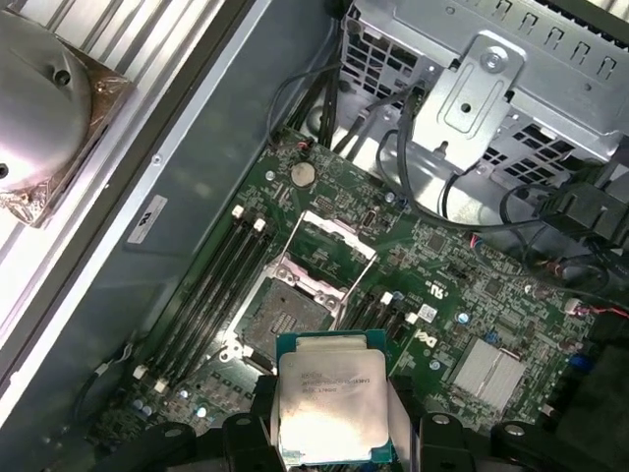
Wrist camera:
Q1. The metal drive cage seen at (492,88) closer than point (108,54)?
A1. Yes.

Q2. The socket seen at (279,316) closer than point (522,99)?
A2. No.

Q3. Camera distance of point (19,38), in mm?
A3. Roughly 293 millimetres from the viewpoint.

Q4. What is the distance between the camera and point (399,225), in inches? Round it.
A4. That's 13 inches.

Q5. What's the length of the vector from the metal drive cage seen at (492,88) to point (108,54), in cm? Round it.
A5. That's roughly 34 centimetres.

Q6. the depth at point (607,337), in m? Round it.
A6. The depth is 0.29 metres.

